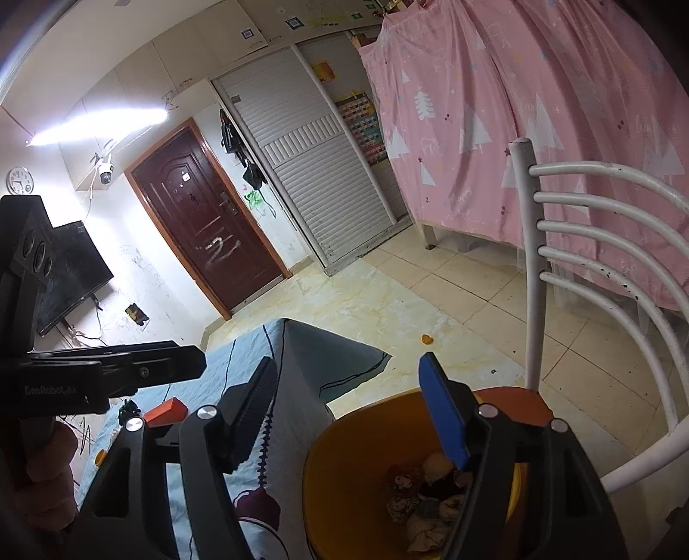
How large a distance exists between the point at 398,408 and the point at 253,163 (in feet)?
6.761

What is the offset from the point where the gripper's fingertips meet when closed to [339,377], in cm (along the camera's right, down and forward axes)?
(-1.1, 10.4, 30.6)

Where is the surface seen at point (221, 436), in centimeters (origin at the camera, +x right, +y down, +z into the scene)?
(-4.0, 4.5, 6.9)

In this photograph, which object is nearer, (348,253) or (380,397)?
(380,397)

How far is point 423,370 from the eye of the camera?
112 millimetres

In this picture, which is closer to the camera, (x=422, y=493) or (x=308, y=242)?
(x=422, y=493)

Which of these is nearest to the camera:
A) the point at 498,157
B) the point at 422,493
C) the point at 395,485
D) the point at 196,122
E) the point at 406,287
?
the point at 422,493

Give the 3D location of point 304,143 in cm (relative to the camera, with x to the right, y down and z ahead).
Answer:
(-32.7, -119.0, 182.4)

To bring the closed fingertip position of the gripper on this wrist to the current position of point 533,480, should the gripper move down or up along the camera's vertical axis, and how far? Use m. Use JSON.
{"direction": "down", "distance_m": 0.021}

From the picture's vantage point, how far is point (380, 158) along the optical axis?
6.905ft

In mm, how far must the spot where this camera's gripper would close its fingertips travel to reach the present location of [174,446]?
89

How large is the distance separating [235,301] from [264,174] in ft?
4.805

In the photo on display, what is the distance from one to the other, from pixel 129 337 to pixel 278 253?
1.694 m

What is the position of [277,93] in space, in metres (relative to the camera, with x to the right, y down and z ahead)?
(-0.537, -1.593, 1.599)

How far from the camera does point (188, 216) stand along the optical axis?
225.8 centimetres

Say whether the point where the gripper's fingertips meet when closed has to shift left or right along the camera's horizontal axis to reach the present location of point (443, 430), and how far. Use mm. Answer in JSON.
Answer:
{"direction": "right", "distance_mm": 34}

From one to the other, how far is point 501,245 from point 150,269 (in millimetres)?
3010

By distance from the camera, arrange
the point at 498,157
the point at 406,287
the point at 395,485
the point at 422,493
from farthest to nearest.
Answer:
the point at 406,287 → the point at 498,157 → the point at 395,485 → the point at 422,493

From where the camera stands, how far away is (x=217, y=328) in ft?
8.730

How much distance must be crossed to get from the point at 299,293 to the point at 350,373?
1956 millimetres

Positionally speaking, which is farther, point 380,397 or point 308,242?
point 308,242

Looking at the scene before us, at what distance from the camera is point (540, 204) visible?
0.806 ft

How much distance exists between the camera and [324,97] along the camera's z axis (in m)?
1.720

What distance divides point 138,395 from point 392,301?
1397mm

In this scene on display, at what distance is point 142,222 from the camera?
2030mm

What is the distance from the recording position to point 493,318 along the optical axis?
108.9cm

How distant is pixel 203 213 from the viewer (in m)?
2.309
